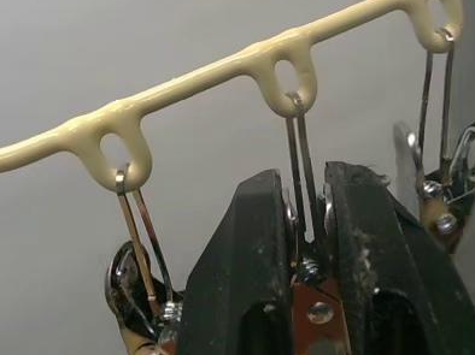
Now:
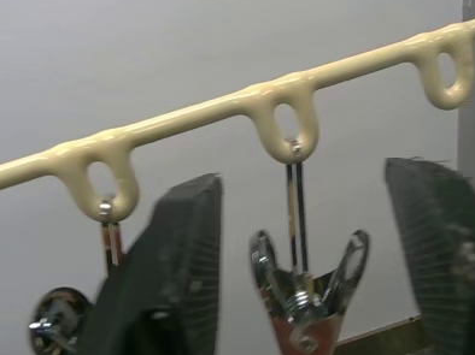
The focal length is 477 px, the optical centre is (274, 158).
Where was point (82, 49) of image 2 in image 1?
[75, 16]
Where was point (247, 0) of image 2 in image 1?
out of view
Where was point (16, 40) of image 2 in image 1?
[7, 9]
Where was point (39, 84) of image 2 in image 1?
[34, 54]
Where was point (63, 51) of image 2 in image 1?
[56, 18]
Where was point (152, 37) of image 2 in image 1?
[146, 0]
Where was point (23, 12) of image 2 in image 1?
out of view
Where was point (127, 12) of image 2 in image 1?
out of view
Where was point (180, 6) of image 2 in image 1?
out of view
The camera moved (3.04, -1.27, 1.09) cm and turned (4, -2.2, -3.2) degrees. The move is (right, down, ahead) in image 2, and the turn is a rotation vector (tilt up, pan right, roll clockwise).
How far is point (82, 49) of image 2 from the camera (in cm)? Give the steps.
Same point in image 1: (75, 16)
Lens distortion: small
With the camera's turn undone = (75, 16) rotated by (-4, 2.2, 3.2) degrees = (107, 43)
Disparity in x = 107 - 82 = 25 px
Pixels from centre = 107 - 274 = -167 px
Depth = (focal length · move right - pixels from centre · move ahead) / disparity = (477 · 3.04 - (-167) · 1.09) / 25 = (1450.08 - (-182.03)) / 25 = 1632.11 / 25 = 65.3 cm
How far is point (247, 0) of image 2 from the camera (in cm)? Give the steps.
Same point in image 1: out of view, so can't triangulate
Estimated depth ≈ 69.0 cm
